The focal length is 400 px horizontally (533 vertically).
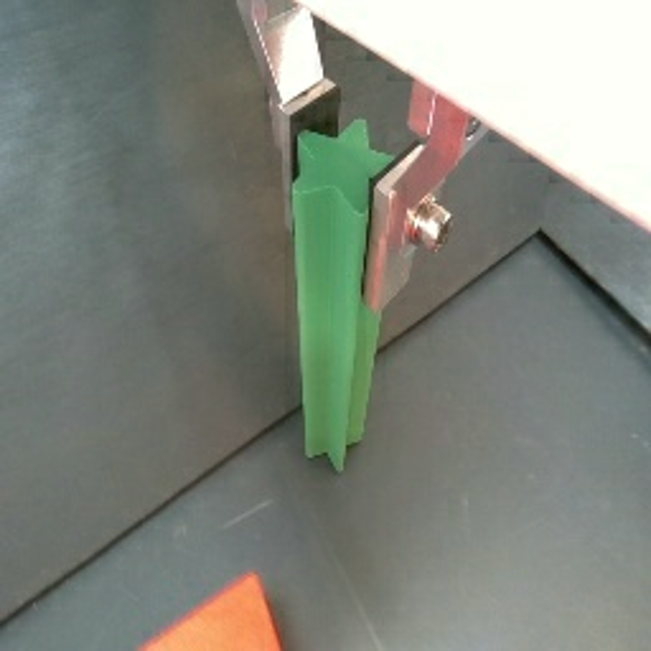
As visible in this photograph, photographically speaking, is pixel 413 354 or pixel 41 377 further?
pixel 413 354

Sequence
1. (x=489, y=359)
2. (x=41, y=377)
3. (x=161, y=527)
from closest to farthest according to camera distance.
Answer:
1. (x=41, y=377)
2. (x=161, y=527)
3. (x=489, y=359)

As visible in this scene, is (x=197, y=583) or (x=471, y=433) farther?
(x=471, y=433)

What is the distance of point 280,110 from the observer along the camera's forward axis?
4.99 inches

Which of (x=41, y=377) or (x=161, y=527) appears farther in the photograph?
(x=161, y=527)

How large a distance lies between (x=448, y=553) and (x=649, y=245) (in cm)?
22.4

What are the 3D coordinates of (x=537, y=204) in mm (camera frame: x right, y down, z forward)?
(179, -75, 322)

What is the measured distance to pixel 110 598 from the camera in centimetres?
20.2

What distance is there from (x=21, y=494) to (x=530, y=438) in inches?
11.10

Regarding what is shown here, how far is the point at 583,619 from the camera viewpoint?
203 millimetres

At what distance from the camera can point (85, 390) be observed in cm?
19.6

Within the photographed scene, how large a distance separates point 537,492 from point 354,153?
0.194 m

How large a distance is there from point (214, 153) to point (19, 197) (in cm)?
9.0

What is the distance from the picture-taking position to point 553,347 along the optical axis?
0.924 feet

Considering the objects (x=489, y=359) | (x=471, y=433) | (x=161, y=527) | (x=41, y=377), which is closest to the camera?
(x=41, y=377)

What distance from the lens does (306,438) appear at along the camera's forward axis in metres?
0.224

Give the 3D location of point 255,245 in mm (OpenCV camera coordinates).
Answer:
(-35, -35, 226)

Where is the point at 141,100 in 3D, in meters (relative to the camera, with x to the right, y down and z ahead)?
(-0.087, -0.084, 0.195)

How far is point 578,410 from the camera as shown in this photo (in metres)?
0.258

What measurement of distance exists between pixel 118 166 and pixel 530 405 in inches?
10.42

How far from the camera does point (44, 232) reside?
0.601 feet

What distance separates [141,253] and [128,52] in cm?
7.3

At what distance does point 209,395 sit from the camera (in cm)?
22.3
